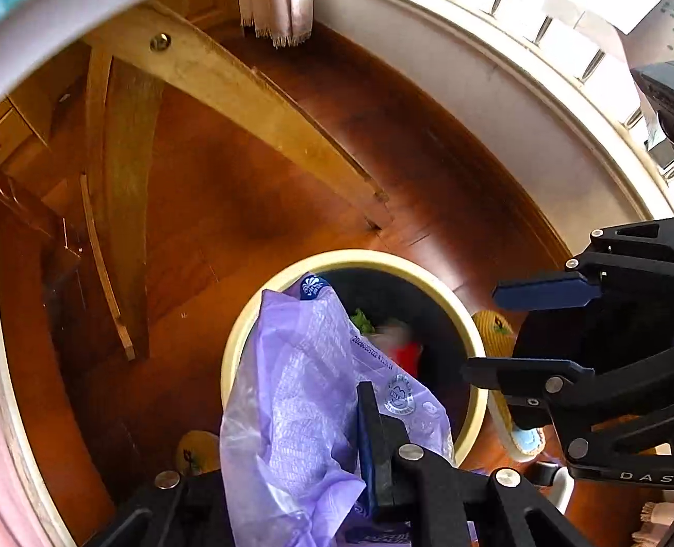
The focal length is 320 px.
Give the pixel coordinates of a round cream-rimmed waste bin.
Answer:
(240,343)

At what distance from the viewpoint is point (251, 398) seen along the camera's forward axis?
2.76 inches

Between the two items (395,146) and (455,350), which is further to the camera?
(395,146)

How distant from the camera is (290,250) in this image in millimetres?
574

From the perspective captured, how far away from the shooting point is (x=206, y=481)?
0.07 metres

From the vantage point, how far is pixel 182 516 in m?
0.05

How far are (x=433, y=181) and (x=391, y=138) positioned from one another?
0.492 ft

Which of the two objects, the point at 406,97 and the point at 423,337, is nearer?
the point at 423,337

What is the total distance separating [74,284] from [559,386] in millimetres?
788

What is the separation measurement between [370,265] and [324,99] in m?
0.62

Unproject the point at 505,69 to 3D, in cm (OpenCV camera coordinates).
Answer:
(30.1, -38.6, 43.1)

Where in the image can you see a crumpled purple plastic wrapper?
(302, 426)

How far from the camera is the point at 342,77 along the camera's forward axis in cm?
80.0

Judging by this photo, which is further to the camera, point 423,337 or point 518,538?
point 423,337

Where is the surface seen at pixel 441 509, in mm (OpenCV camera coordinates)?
(23, 50, 52)

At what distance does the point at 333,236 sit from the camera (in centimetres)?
59.2

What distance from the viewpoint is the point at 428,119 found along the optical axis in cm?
71.0

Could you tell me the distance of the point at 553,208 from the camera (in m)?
0.53

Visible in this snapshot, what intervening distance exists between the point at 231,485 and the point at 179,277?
1.831 ft
